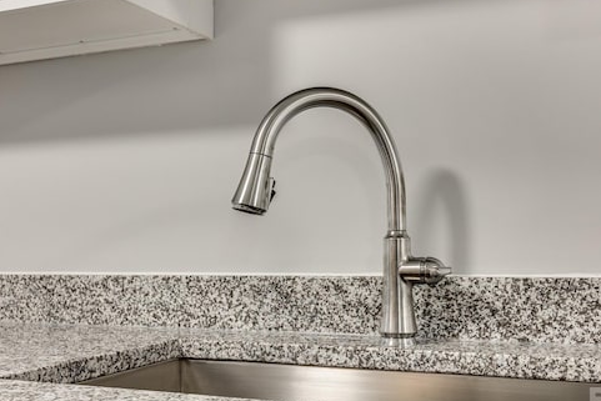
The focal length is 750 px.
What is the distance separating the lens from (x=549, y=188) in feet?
3.77

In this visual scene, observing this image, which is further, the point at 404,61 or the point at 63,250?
the point at 63,250

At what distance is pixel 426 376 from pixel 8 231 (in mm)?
978

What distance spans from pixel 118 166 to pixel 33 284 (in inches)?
11.8

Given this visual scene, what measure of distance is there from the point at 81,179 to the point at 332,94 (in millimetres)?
637

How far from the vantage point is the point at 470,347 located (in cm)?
108

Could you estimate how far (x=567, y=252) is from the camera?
1131 millimetres

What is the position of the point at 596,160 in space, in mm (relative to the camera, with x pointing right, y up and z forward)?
(447, 60, 1121)

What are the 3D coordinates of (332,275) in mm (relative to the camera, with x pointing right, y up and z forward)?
(55, -126, 1265)

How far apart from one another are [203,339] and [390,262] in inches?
13.1

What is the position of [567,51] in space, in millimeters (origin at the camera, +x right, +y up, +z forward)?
(412, 229, 1146)

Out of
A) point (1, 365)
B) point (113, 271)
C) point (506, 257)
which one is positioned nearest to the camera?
point (1, 365)

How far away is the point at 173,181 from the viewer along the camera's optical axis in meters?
1.43

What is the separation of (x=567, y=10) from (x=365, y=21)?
33 centimetres

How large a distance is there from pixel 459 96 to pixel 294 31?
12.8 inches

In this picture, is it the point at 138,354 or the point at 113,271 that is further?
the point at 113,271

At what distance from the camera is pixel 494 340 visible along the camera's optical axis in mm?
1139

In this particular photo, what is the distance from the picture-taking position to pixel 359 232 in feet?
4.16

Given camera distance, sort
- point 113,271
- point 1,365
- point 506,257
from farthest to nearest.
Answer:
point 113,271 > point 506,257 > point 1,365

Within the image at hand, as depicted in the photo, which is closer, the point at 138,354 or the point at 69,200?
the point at 138,354

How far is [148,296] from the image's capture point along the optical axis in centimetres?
141

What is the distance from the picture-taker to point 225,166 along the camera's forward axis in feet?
4.53

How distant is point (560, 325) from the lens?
3.62ft
